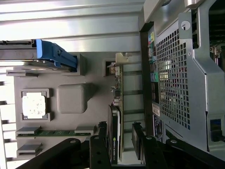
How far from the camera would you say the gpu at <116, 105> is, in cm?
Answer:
Roughly 21.2 cm from the viewpoint.
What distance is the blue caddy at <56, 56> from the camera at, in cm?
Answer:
About 14.0 cm.
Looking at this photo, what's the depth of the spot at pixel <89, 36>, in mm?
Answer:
It's about 279 mm away.
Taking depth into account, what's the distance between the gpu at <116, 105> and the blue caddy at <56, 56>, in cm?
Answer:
11.3 cm or so.
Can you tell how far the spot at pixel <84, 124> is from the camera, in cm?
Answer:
About 28.1 cm.
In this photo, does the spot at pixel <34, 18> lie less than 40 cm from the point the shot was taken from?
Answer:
yep
